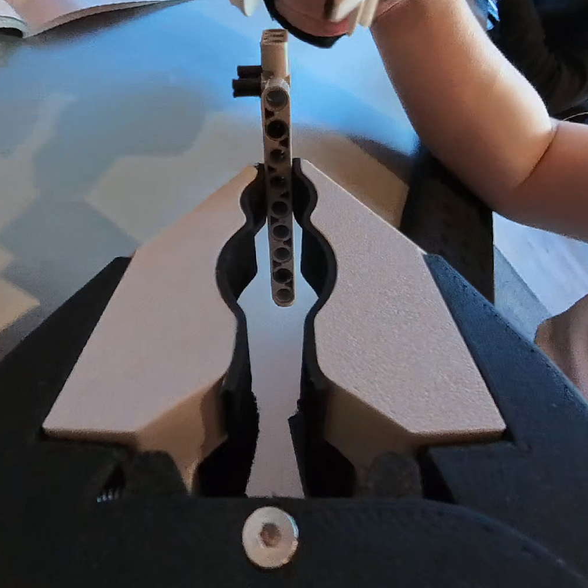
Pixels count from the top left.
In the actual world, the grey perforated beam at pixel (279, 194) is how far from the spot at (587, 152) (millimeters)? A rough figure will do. 355
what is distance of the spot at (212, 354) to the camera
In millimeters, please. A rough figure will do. 78
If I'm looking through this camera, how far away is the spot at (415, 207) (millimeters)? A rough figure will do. 359
